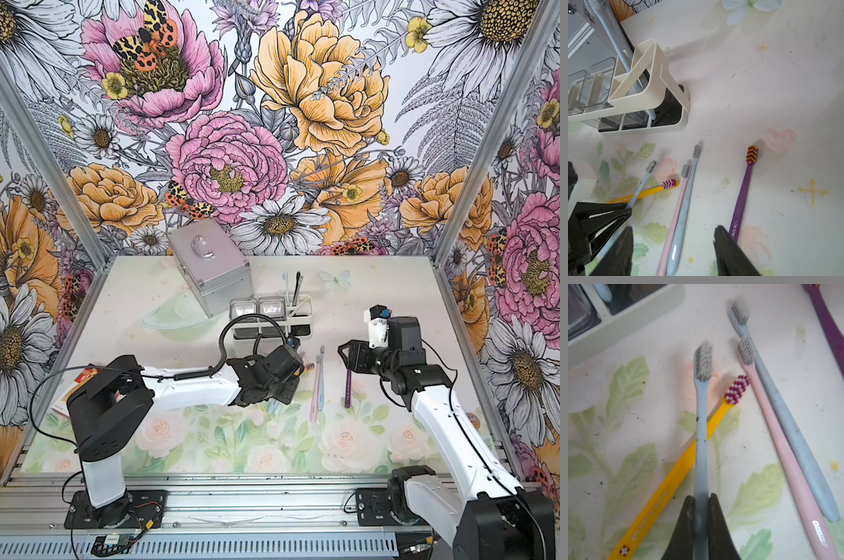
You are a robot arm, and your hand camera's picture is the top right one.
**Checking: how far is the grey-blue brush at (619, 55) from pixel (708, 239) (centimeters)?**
Approximately 28.2 cm

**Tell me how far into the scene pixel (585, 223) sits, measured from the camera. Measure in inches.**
Approximately 6.5 in

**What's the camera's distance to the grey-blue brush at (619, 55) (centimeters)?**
Approximately 21.4 cm

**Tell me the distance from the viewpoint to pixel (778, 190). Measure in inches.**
Approximately 8.6 in

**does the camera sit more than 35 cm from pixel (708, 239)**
No

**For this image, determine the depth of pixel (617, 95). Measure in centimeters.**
Approximately 20.0 cm

